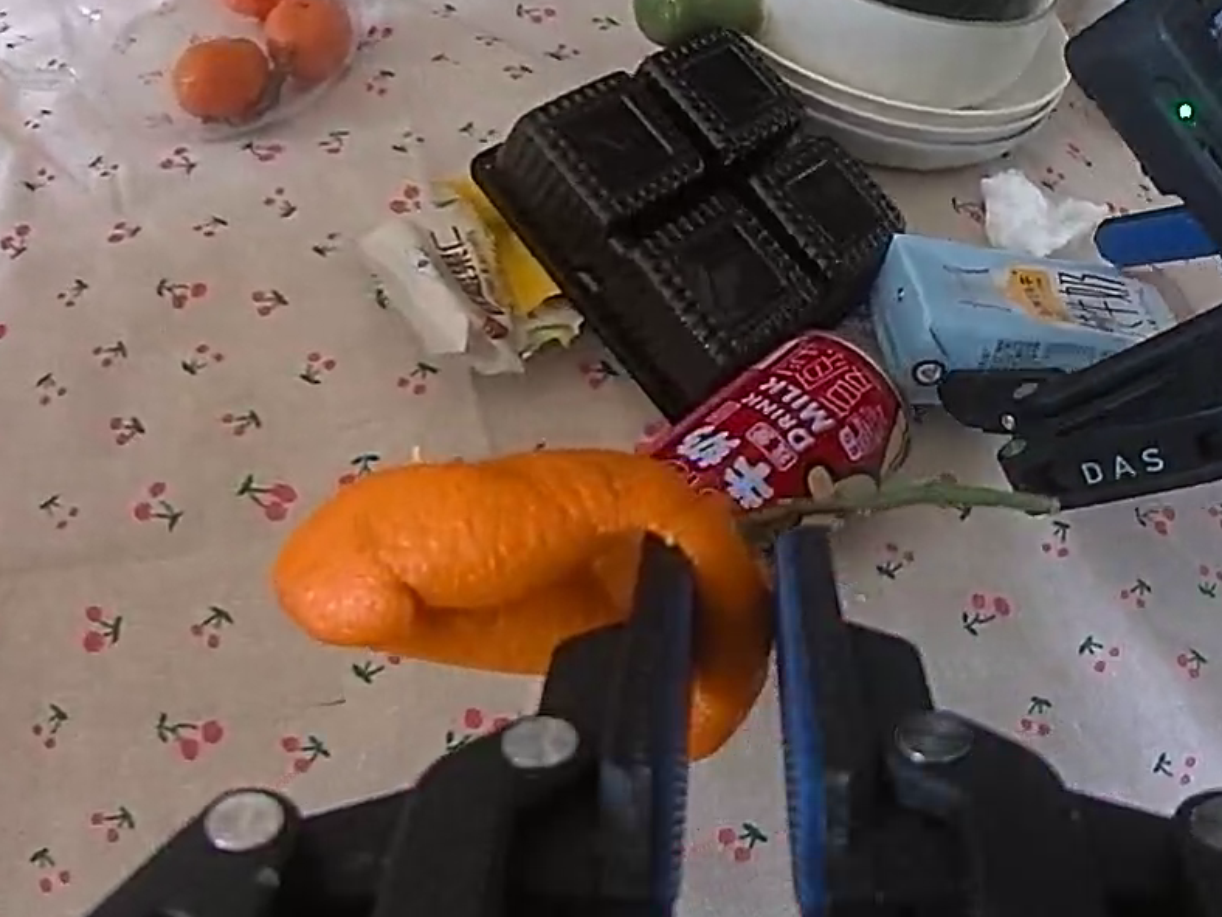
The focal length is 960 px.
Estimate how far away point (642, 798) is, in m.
0.071
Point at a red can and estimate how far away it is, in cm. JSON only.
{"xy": [804, 422], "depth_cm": 24.6}
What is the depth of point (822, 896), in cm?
6.4
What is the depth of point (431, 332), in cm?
26.4
